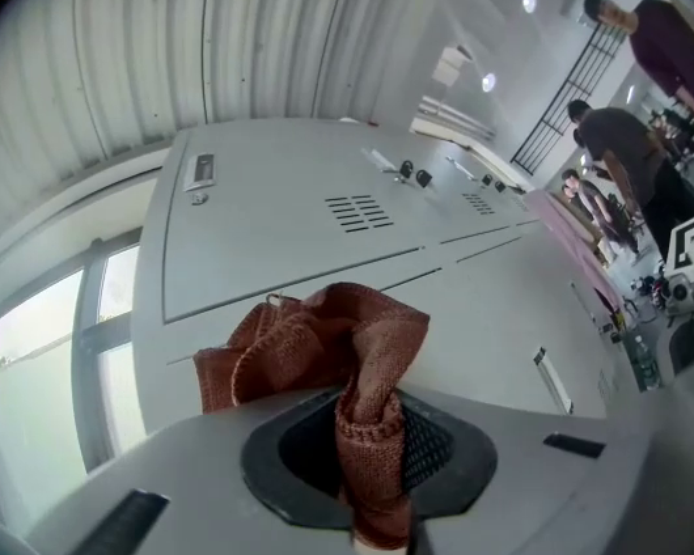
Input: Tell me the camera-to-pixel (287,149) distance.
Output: 285 millimeters
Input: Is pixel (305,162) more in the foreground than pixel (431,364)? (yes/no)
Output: no
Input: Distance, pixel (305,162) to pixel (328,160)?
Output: 40 millimeters
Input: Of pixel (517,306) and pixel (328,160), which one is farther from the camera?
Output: pixel (328,160)
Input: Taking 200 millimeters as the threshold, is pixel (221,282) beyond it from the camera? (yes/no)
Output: no
